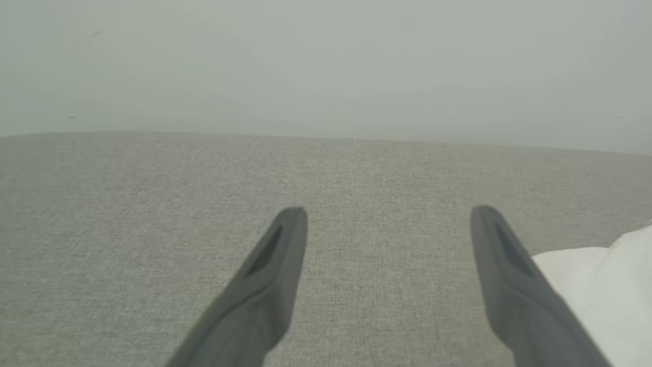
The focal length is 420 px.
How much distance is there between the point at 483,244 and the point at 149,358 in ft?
0.564

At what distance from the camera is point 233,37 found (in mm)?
522

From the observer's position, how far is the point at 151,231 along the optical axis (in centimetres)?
27.9

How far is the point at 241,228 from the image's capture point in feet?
0.910

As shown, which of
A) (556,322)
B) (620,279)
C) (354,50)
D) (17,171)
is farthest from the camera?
(354,50)

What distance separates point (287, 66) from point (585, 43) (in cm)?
38.0

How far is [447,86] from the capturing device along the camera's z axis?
0.527m

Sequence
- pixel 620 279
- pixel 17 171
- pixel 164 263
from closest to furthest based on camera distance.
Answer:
pixel 620 279
pixel 164 263
pixel 17 171

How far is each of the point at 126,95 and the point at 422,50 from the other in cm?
37.9

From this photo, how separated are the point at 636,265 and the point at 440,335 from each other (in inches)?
4.66

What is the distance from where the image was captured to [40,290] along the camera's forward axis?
0.241 meters

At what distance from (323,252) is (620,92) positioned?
0.503m

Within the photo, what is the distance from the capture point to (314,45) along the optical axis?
516 mm

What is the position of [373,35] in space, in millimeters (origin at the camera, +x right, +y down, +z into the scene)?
(56, -180, 502)

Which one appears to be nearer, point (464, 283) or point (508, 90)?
point (464, 283)

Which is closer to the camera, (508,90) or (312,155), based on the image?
(312,155)

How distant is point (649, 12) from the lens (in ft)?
1.475

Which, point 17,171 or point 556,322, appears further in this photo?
point 17,171

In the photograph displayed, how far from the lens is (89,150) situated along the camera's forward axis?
0.391 meters

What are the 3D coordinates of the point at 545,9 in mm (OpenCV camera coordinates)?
(262, -212, 463)

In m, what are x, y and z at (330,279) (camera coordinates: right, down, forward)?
(0.003, 0.054, 0.235)

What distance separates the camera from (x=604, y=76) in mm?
498

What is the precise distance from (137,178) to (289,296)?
0.284 meters
